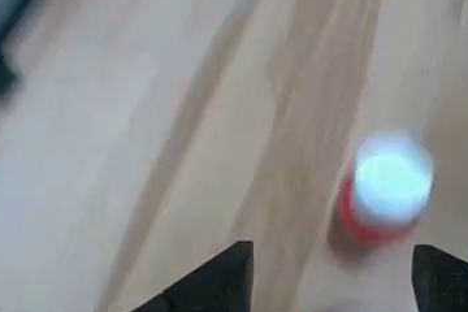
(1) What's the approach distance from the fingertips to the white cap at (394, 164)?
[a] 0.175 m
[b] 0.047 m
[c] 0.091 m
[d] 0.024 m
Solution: [b] 0.047 m
